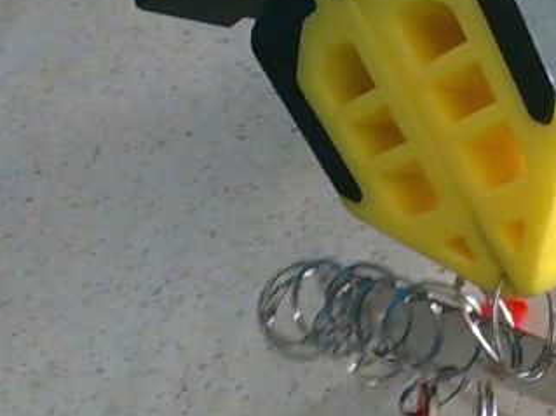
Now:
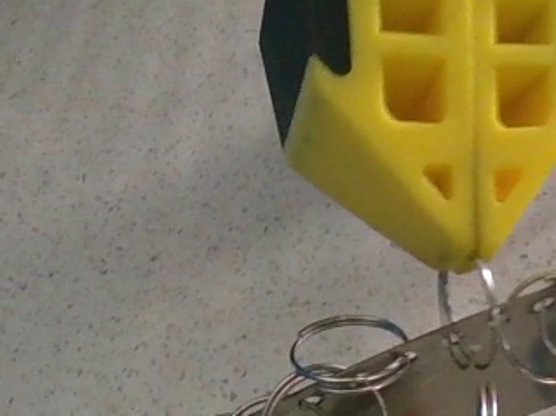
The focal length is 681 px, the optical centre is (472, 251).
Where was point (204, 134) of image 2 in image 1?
hidden
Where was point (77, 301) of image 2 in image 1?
[214, 164]
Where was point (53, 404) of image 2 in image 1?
[186, 261]
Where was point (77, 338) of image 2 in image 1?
[212, 200]
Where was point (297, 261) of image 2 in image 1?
hidden
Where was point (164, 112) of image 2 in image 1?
out of view
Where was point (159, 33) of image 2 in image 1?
out of view
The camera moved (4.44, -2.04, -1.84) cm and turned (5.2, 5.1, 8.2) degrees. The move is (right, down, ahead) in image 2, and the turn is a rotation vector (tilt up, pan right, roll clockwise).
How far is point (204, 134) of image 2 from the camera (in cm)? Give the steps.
Same point in image 1: hidden, so can't triangulate
Estimated depth ≈ 43.4 cm
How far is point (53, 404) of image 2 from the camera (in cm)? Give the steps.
Same point in image 1: (186, 261)
Lens distortion: too large to triangulate
Estimated depth ≈ 34.6 cm
